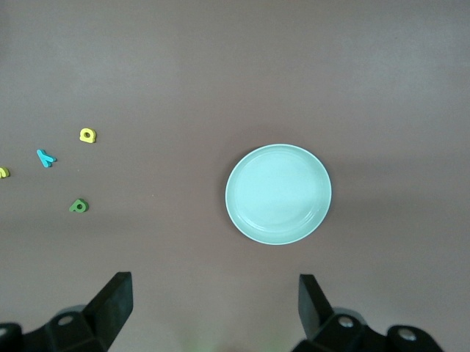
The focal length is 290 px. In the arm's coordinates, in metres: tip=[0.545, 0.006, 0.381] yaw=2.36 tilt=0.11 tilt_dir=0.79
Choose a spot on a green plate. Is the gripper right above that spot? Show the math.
Green plate: at (277, 191)
Spot straight below the gripper: (228, 164)
Gap right in the picture ≈ 0.092 m
Gap up in the picture ≈ -0.053 m
Picture right, in the arm's axes = (cos(yaw), sin(yaw)) = (cos(2.36), sin(2.36)) = (-0.710, 0.704)
Picture up, in the arm's axes = (-sin(yaw), cos(yaw)) = (-0.704, -0.710)
Move = gap right × picture right + gap up × picture up = 0.092 × (-0.710, 0.704) + (-0.053) × (-0.704, -0.710) = (-0.028, 0.102) m
New position = tip + move = (0.545, 0.006) + (-0.028, 0.102) = (0.517, 0.108) m
Length of the move = √((-0.028)² + 0.102²) = 0.106 m
Lined up (within 0.02 m)? 0.106 ≥ 0.02, so no
